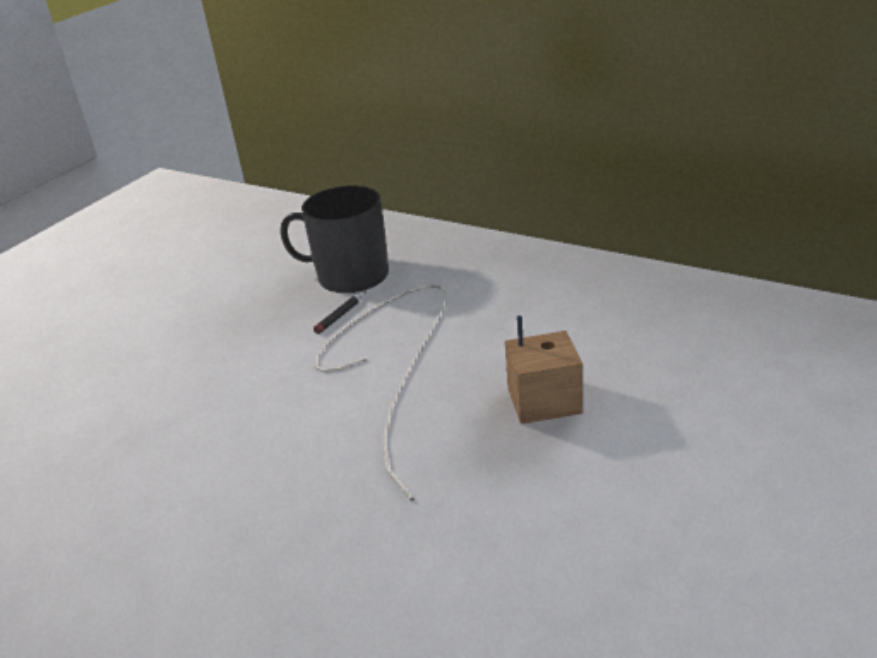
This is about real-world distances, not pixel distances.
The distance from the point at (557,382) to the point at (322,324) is 12.7 inches.
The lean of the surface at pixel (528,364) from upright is 88°.
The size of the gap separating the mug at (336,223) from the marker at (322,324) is 0.4 inches.
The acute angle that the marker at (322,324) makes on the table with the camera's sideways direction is 56°.
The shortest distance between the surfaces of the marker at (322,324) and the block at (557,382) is 9.8 inches.
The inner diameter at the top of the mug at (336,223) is 3.6 inches.
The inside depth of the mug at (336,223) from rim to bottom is 3.9 inches.
